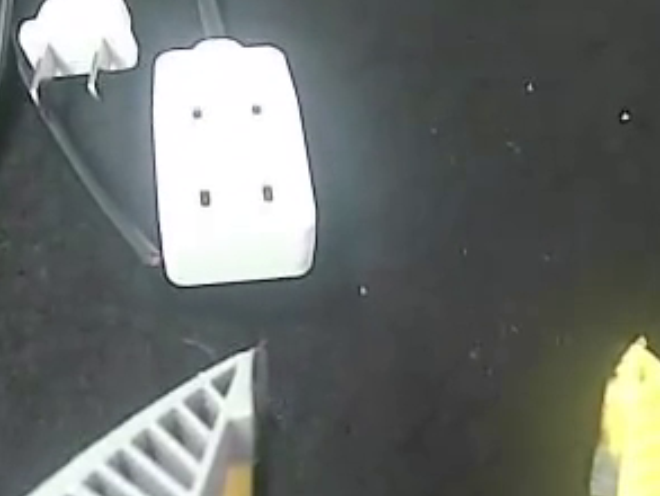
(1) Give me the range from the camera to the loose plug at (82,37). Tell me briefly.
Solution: The loose plug at (82,37) has a depth from the camera of 8.9 inches.
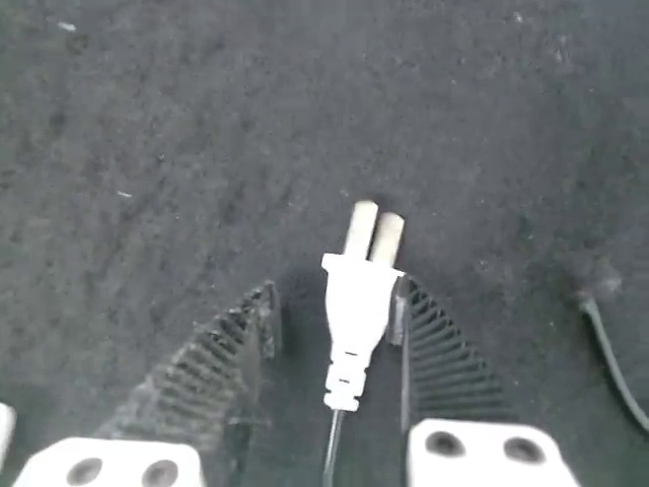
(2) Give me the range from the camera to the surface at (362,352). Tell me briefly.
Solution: The surface at (362,352) has a depth from the camera of 4.7 inches.
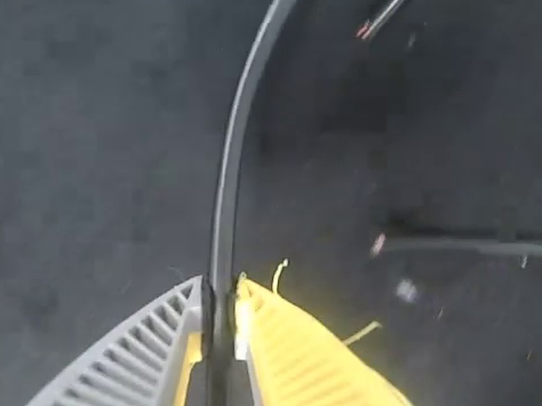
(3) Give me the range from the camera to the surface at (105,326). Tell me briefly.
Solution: The surface at (105,326) has a depth from the camera of 6.8 inches.
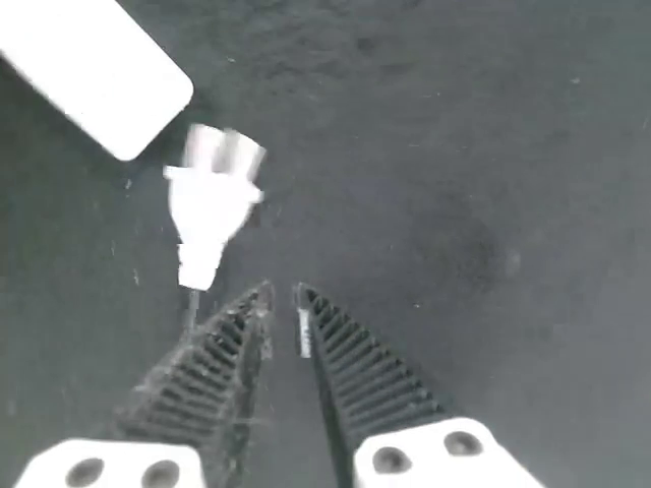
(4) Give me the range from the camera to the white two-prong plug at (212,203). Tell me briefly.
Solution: The white two-prong plug at (212,203) has a depth from the camera of 6.0 inches.
